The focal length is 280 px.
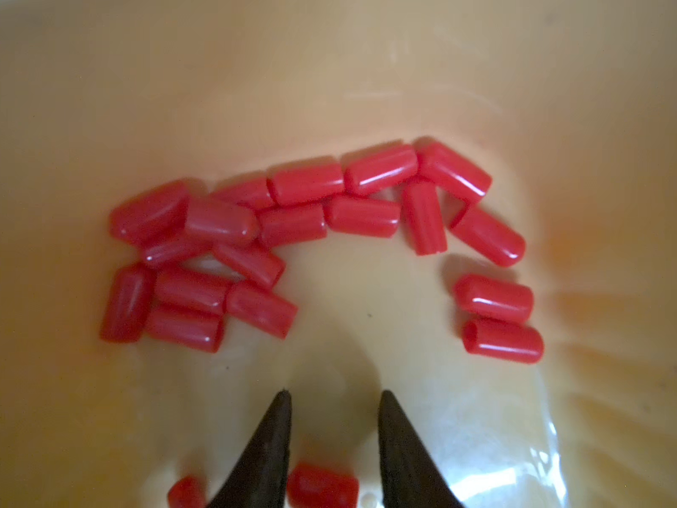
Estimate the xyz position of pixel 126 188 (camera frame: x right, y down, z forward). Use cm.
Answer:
(-5.9, -1.7, 7.8)

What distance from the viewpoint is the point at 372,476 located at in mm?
97

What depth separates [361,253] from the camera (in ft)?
0.317

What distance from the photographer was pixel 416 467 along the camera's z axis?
65 mm

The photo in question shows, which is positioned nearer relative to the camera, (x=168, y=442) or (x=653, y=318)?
(x=653, y=318)

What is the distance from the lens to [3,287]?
0.212 feet

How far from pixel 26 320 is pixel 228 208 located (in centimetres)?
5.5

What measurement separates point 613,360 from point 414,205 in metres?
0.064

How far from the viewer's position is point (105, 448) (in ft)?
0.278

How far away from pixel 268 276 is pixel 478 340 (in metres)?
0.068

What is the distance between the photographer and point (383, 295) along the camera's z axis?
0.318 ft

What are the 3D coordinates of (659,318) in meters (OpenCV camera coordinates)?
(0.069, 0.013, 0.062)

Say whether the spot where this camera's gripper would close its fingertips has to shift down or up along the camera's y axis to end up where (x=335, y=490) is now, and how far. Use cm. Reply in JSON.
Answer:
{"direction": "down", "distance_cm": 2.3}

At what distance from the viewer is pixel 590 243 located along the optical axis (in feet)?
0.238

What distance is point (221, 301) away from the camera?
88mm

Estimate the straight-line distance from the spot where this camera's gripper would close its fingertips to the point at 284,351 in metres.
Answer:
0.026

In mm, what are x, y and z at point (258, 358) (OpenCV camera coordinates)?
(-27, 33, 97)

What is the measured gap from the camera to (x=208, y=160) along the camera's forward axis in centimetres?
8.1

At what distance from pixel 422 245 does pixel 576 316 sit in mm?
47

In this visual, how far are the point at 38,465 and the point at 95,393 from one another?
0.71 inches

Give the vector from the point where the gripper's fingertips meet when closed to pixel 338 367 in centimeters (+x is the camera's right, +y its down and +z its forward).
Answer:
(0.0, -1.3, 0.1)

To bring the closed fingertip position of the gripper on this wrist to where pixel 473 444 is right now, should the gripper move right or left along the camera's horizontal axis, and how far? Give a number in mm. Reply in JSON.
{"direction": "right", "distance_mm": 46}

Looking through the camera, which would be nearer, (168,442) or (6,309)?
(6,309)

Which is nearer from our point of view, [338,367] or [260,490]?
[260,490]

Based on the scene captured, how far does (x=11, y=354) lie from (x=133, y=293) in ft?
0.087
